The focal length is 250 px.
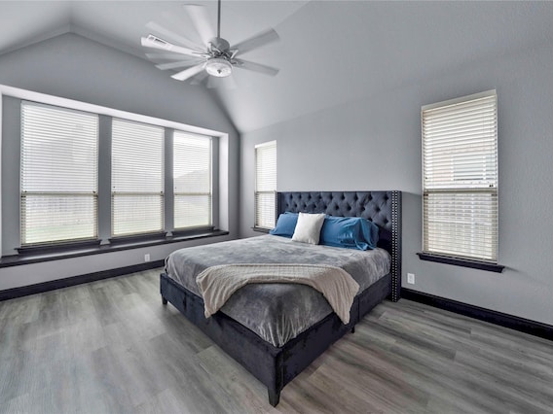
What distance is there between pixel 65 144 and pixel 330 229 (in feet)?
13.3

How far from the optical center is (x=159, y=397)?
5.18ft

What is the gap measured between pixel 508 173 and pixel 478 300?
133 centimetres

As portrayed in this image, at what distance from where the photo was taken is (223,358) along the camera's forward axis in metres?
1.97

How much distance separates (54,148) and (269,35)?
140 inches

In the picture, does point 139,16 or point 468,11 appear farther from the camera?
point 139,16

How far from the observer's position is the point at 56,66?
3314 millimetres

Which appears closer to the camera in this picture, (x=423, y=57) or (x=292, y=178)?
(x=423, y=57)

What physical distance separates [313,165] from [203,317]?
9.24 feet

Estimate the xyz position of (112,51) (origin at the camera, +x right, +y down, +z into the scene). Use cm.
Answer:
(-247, -234, 375)

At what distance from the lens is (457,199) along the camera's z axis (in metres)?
2.74

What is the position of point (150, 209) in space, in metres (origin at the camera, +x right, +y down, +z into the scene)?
(-2.34, 0.04, 4.61)

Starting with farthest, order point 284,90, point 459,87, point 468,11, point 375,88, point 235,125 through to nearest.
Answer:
point 235,125 → point 284,90 → point 375,88 → point 459,87 → point 468,11

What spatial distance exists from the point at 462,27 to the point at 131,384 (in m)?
4.04

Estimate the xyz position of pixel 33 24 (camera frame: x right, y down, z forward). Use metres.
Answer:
(-2.74, -2.06, 2.81)

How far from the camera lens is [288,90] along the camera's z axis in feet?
12.7

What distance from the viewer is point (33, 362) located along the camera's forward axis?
191cm

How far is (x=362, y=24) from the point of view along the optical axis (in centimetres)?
263

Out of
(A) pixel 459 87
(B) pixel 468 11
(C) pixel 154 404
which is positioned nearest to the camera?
(C) pixel 154 404

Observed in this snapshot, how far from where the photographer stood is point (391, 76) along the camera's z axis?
300 centimetres

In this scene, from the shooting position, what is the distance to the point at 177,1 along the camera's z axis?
2739mm

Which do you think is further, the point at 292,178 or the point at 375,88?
the point at 292,178

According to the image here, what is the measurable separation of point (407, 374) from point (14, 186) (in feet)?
16.1
